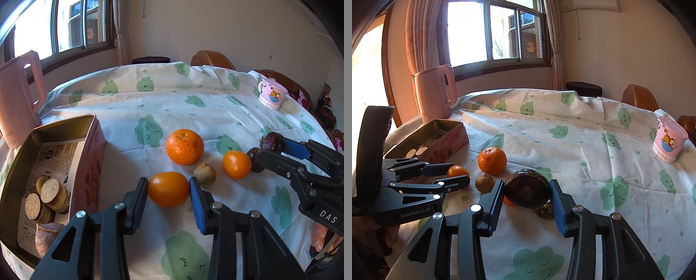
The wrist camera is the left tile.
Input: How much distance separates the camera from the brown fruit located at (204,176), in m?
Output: 0.128 metres
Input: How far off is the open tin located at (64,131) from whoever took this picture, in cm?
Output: 16.3 centimetres
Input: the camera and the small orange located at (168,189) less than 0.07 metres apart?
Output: no
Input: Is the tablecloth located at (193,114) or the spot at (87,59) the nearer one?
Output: the tablecloth located at (193,114)
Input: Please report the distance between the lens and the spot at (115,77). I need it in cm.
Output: 28.8 centimetres
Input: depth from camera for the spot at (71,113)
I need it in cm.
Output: 23.2 centimetres
